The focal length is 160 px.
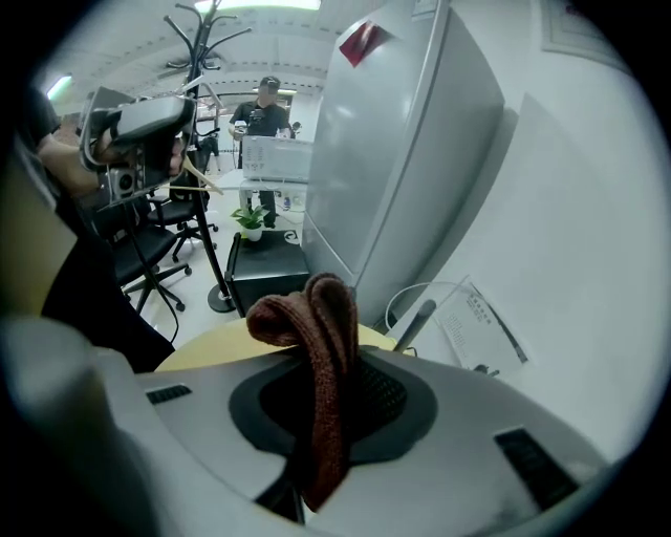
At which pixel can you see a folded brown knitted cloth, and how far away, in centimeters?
[318, 315], 8.6 centimeters

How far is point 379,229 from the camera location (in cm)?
41.9

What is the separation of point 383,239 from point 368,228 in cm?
8.2

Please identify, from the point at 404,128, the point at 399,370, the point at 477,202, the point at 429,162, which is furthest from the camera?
the point at 477,202

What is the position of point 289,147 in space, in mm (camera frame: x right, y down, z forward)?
(-260, -653, 750)

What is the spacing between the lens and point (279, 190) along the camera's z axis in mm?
820

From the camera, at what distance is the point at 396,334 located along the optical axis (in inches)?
29.30

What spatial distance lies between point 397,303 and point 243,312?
3.118 feet

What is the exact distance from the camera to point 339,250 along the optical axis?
0.552 meters

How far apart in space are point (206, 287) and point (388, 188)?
55.20 inches

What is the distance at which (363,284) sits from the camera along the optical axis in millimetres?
596

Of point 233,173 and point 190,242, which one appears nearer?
point 233,173

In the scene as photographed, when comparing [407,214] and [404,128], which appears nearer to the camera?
[404,128]

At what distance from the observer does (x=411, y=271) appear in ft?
2.486

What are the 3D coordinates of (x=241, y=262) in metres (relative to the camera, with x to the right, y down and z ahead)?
(-0.456, -0.004, 0.695)

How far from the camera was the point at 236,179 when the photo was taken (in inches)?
31.38

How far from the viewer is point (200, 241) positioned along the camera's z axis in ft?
4.599

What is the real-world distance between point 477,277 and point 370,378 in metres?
0.518
